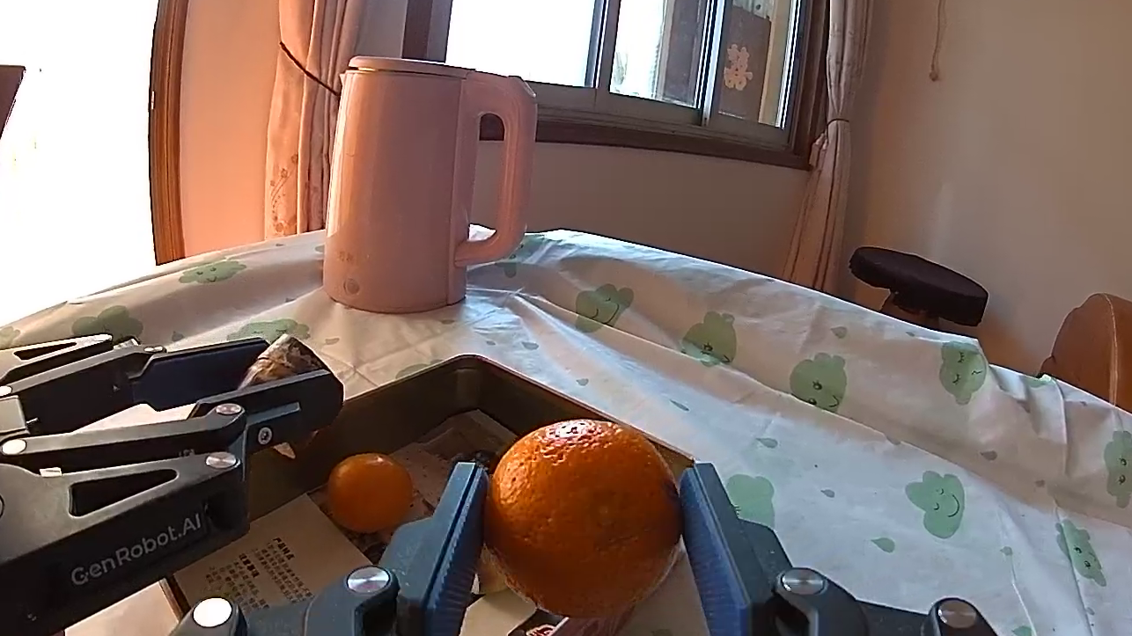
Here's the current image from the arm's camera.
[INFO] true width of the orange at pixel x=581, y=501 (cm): 4
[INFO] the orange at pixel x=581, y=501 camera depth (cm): 10
